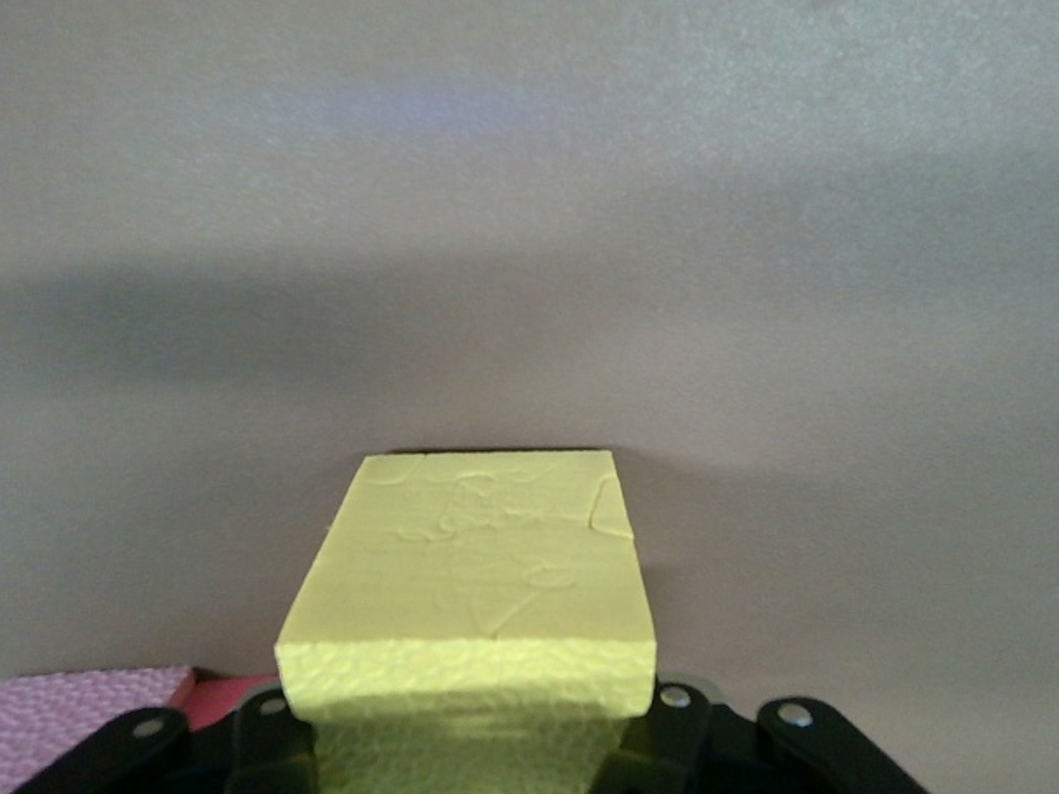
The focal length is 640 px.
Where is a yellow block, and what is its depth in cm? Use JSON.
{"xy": [472, 588], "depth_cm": 10.6}
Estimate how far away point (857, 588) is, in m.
0.170
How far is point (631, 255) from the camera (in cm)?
14.5
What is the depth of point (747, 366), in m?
0.152
